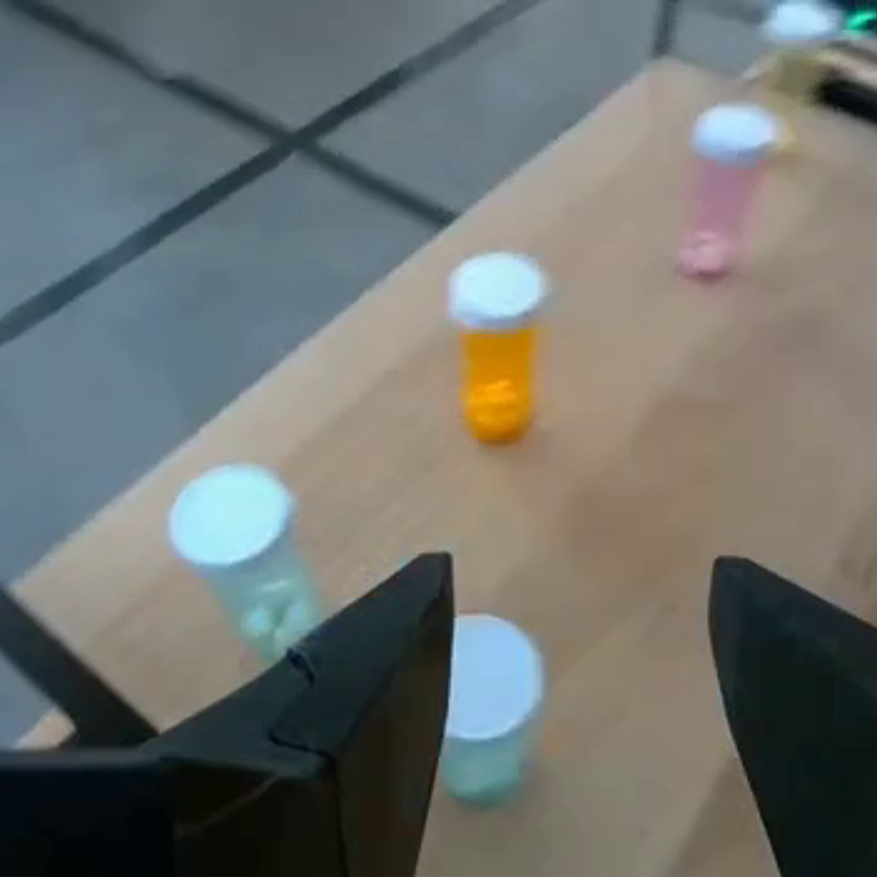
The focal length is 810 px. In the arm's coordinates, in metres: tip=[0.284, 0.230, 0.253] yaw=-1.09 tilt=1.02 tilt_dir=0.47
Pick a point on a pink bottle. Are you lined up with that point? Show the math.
Pink bottle: pixel (736, 128)
Going straight down, the gripper lands at: (558, 822)
Gap right in the image: about 0.064 m
Gap up in the image: about 0.209 m
Image right, in the arm's axes = (cos(yaw), sin(yaw)) = (cos(-1.09), sin(-1.09)) = (0.462, -0.887)
Image up, in the arm's axes = (-sin(yaw), cos(yaw)) = (0.887, 0.462)
Move = gap right * image right + gap up * image up = 0.064 * (0.462, -0.887) + 0.209 * (0.887, 0.462) = (0.215, 0.040) m
Target = tip + move = (0.284, 0.230) + (0.215, 0.040) = (0.499, 0.270) m
Length of the move = sqrt(0.215^2 + 0.040^2) = 0.219 m
Lined up (within 0.02 m)? 0.219 >= 0.02, so no
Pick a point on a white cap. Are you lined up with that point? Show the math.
White cap: pixel (499, 282)
Going straight down, the gripper lands at: (558, 822)
Gap right in the image: about -0.017 m
Gap up in the image: about 0.128 m
Image right, in the arm's axes = (cos(yaw), sin(yaw)) = (cos(-1.09), sin(-1.09)) = (0.462, -0.887)
Image up, in the arm's axes = (-sin(yaw), cos(yaw)) = (0.887, 0.462)
Move = gap right * image right + gap up * image up = -0.017 * (0.462, -0.887) + 0.128 * (0.887, 0.462) = (0.106, 0.074) m
Target = tip + move = (0.284, 0.230) + (0.106, 0.074) = (0.390, 0.304) m
Length of the move = sqrt(0.106^2 + 0.074^2) = 0.129 m
Lined up (within 0.02 m)? 0.129 >= 0.02, so no
